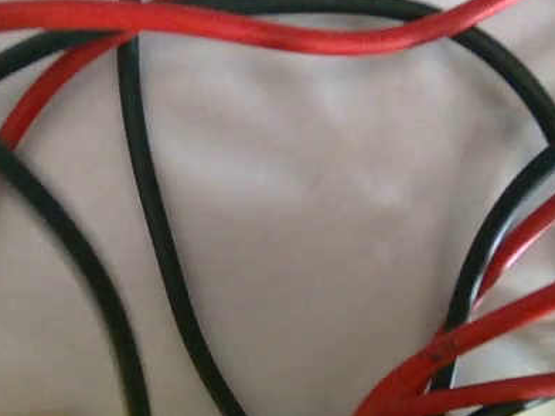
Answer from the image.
**Question:** Depth estimate for the surface at [452, 50], please.
**Answer:** 86 millimetres

**Question:** For this image, determine the depth of the surface at [527, 55].
**Answer:** 86 millimetres

**Question:** From the camera's point of view, is the surface at [181, 348] more than 40 millimetres away? Answer yes or no.
**Answer:** yes

**Question:** For this image, determine the depth of the surface at [184, 402].
**Answer:** 90 millimetres

**Question:** Depth estimate for the surface at [490, 34], please.
**Answer:** 86 millimetres

**Question:** Depth reading at the surface at [157, 186]?
**Answer:** 85 millimetres

